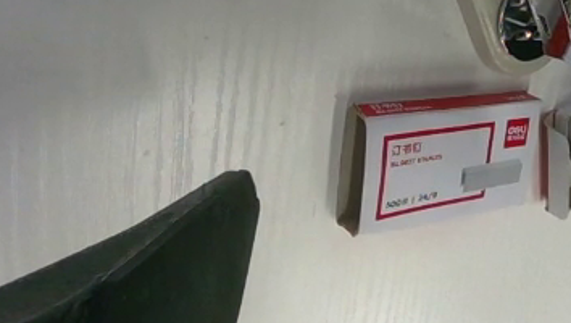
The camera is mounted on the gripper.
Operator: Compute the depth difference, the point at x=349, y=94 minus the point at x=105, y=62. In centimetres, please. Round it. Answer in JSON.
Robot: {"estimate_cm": 3}
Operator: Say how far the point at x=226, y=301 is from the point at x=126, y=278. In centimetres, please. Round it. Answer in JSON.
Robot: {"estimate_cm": 4}
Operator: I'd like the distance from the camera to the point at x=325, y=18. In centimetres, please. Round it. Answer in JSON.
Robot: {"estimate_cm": 19}
